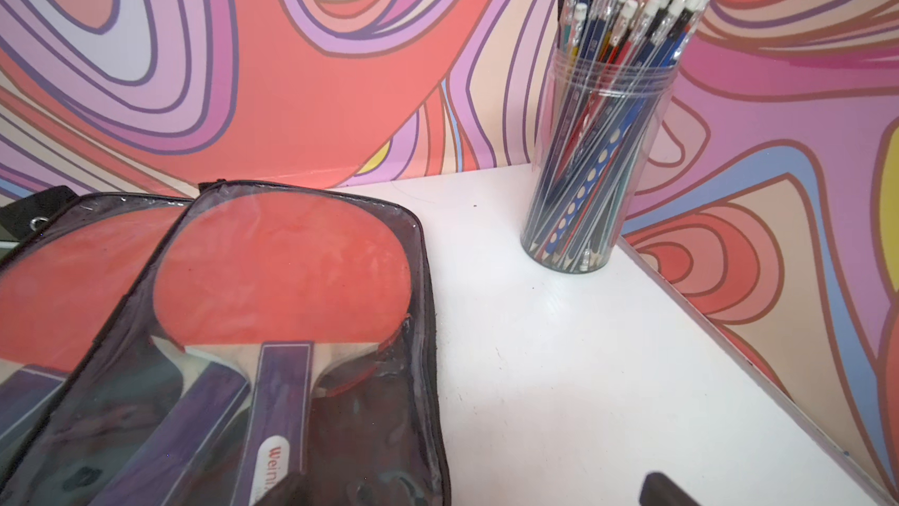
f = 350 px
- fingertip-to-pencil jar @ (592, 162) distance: 227 mm
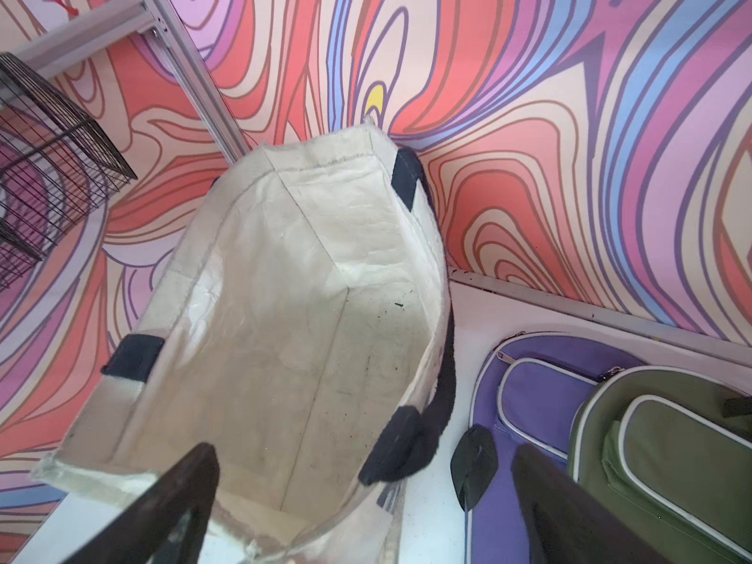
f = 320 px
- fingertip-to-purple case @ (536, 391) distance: 299 mm
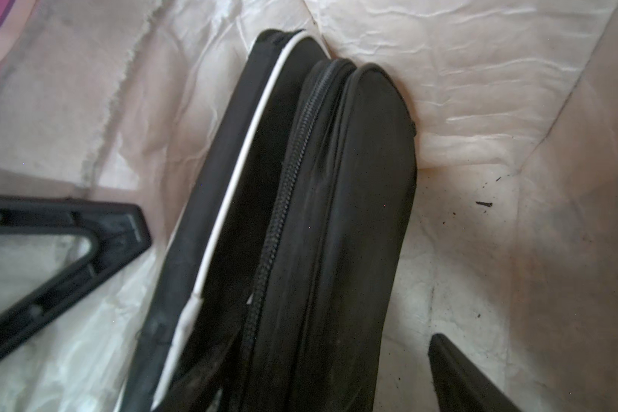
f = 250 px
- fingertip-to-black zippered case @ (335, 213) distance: 48 mm
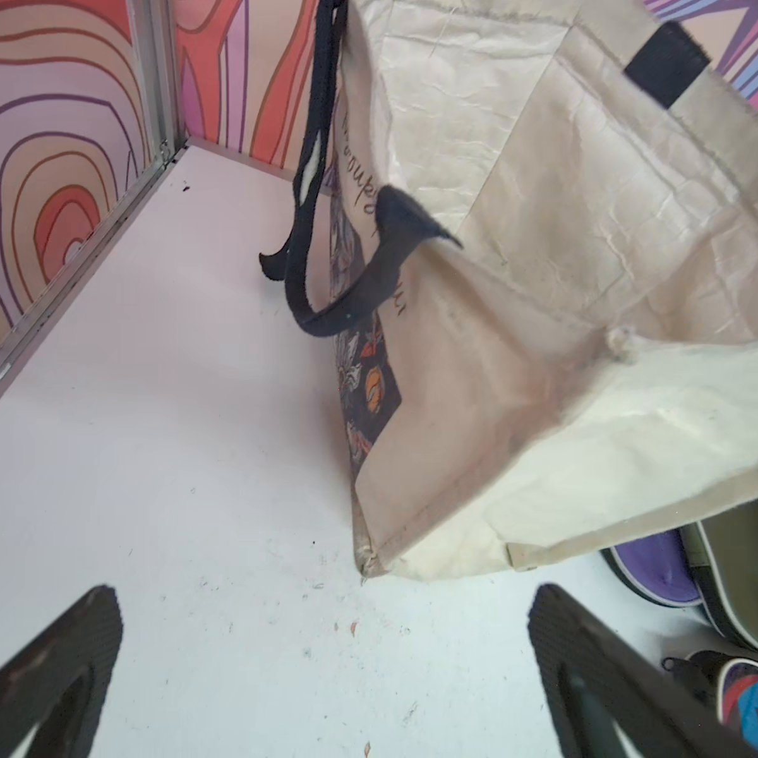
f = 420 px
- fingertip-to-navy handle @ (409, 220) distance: 125 mm
